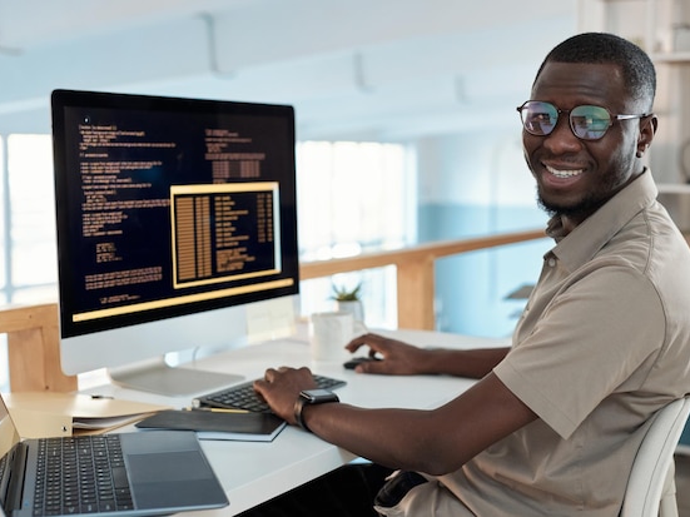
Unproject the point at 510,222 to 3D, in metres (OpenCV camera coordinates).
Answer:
(2.09, -0.46, 12.42)

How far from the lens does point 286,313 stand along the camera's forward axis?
2087 millimetres

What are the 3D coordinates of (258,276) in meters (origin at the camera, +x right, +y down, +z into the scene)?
(-0.18, 0.04, 2.02)

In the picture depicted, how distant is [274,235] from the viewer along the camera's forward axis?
80.4 inches

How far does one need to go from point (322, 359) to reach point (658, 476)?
2.90ft

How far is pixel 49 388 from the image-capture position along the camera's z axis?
1.91 m

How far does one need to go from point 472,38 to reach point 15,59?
118 inches

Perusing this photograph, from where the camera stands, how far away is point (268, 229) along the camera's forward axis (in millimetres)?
2025

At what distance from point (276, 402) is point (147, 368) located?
1.42 ft

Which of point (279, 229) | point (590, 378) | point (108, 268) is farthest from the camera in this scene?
point (279, 229)

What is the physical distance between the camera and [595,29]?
363 cm

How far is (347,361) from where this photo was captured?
6.64 feet

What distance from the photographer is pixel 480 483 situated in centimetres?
147

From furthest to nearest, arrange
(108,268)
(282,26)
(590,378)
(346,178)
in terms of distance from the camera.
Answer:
(346,178) > (282,26) > (108,268) > (590,378)

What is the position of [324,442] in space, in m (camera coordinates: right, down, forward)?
(-0.03, 0.28, 1.50)

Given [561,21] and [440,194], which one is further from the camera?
[440,194]

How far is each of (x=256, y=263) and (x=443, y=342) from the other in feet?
1.64

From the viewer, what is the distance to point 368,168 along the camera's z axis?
12.0 metres

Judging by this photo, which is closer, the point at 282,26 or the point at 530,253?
the point at 282,26

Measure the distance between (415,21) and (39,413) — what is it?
412cm

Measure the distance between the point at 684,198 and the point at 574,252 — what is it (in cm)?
253

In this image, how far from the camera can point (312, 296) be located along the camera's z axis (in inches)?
137

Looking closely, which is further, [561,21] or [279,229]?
[561,21]
